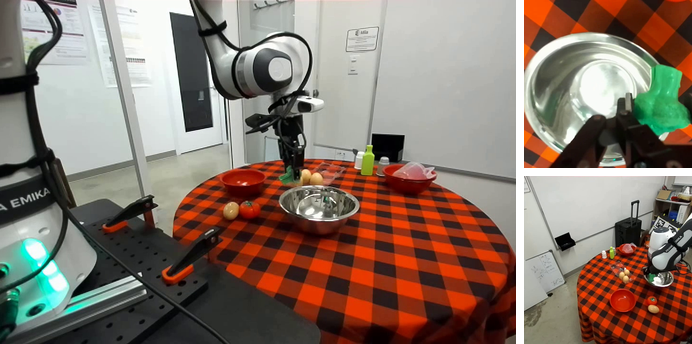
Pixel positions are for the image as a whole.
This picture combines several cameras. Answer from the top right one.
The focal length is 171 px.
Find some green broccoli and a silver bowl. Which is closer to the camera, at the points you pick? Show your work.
Green broccoli: pixel (662, 107), depth: about 13.7 cm
Silver bowl: pixel (545, 91), depth: about 23.4 cm
Comparison: 13.7 < 23.4
Closer to the camera: green broccoli
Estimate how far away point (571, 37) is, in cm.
18.6
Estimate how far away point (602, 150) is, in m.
0.117
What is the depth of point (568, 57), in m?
0.221
